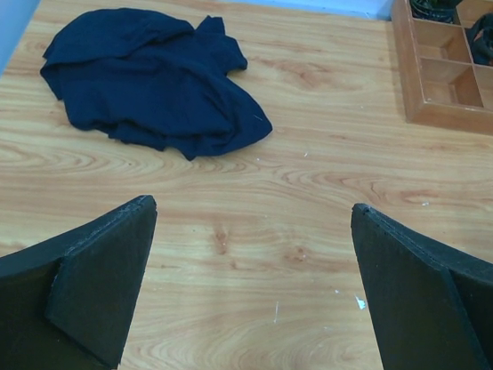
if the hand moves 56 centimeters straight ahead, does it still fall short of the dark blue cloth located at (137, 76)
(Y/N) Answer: N
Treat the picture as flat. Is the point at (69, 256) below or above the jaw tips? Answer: Below
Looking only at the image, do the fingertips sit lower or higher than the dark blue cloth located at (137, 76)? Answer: Lower
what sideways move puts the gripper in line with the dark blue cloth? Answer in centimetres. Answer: Left: 15.2 centimeters
